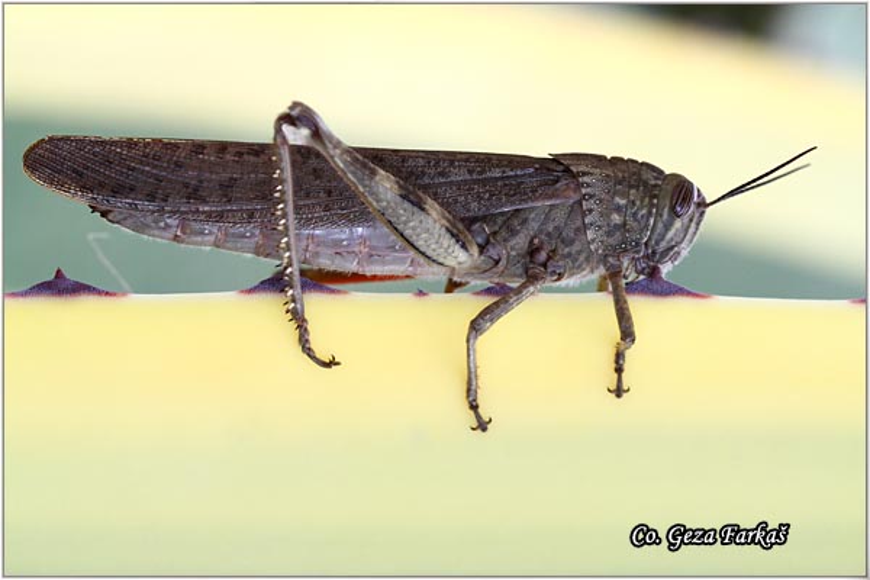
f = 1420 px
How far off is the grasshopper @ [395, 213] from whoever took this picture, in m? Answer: about 0.127 meters
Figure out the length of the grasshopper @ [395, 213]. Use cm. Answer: about 7.2 centimeters
